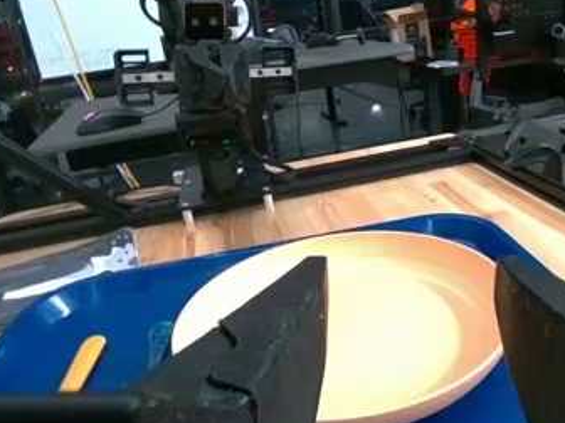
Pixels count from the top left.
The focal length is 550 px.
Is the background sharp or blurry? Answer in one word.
Blurry
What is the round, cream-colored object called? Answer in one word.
Plate
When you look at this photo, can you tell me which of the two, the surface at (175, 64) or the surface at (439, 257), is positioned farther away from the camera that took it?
The surface at (175, 64) is farther.
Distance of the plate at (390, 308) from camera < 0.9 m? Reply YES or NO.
YES
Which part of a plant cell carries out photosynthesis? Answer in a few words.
The chloroplast
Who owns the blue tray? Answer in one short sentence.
I can't tell who owns the blue tray from the photo.
